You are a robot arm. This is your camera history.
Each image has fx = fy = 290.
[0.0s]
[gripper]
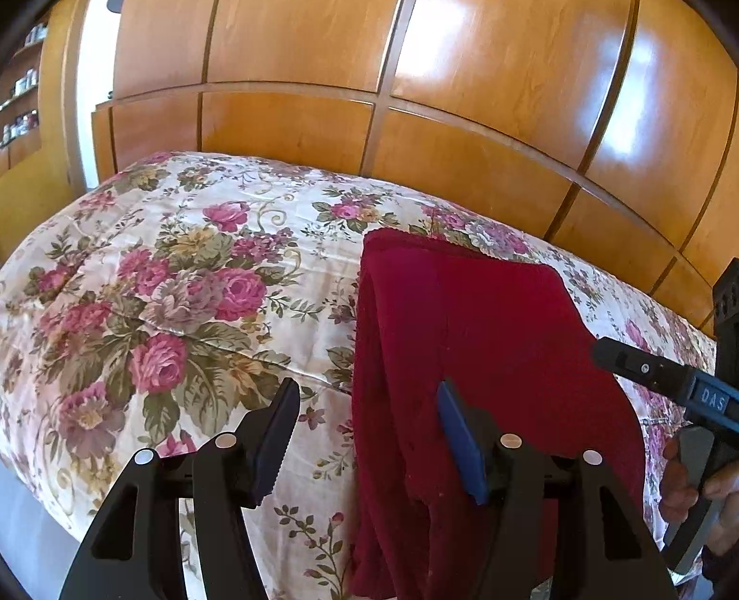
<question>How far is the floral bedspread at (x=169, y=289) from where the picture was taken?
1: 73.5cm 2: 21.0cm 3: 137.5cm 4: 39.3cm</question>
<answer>2</answer>
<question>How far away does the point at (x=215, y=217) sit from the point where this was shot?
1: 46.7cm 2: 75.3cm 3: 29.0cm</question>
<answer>3</answer>
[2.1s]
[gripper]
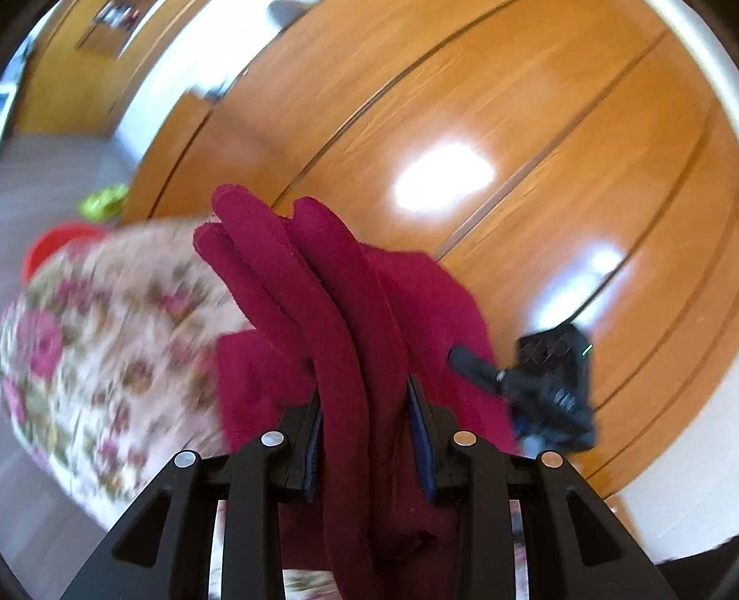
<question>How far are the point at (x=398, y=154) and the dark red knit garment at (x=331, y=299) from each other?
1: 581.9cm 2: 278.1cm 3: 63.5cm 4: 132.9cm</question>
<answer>3</answer>
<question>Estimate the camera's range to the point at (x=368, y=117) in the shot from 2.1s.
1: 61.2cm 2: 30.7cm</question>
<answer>1</answer>
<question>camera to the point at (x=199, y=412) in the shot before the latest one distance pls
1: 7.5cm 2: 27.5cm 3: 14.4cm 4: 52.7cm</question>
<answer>3</answer>
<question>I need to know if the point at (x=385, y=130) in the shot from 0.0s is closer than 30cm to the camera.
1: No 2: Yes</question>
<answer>1</answer>
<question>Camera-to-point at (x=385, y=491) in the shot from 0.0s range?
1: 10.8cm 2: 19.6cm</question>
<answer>1</answer>
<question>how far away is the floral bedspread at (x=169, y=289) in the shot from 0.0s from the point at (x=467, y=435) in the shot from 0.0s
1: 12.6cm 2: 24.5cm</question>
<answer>2</answer>
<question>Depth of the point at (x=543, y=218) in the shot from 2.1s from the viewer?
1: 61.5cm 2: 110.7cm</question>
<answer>1</answer>
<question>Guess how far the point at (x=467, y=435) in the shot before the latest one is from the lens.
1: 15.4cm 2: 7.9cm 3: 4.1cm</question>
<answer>2</answer>
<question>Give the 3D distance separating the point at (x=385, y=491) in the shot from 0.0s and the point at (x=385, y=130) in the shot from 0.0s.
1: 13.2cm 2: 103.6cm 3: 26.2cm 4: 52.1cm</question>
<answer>4</answer>
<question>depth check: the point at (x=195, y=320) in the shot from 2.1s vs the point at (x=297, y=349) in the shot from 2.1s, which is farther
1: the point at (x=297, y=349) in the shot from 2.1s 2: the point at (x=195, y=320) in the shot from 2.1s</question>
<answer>2</answer>
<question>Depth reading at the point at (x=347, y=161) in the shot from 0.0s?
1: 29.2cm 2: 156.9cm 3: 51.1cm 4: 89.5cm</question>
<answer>3</answer>
